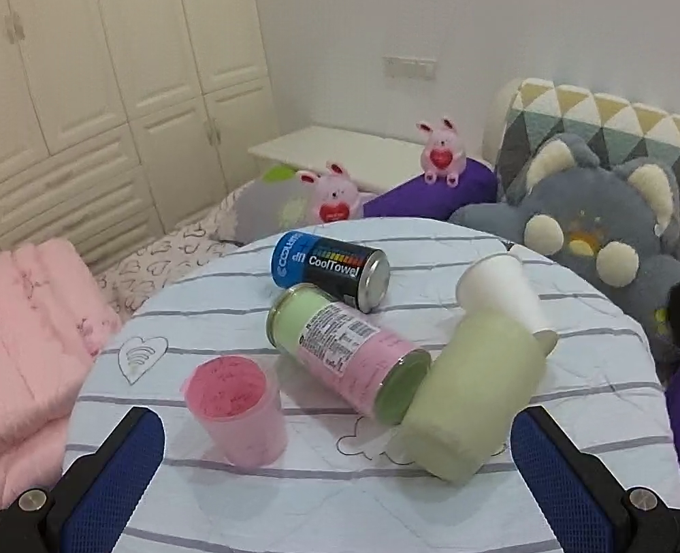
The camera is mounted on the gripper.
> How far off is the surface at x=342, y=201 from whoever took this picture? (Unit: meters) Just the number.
0.785
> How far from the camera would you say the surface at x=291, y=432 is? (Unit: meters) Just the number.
0.312
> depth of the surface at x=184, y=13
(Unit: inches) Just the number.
62.6
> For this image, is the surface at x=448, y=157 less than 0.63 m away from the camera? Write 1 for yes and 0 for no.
0
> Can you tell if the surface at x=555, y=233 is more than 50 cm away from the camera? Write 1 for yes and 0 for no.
1
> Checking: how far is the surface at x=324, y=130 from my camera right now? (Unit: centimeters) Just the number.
187.2
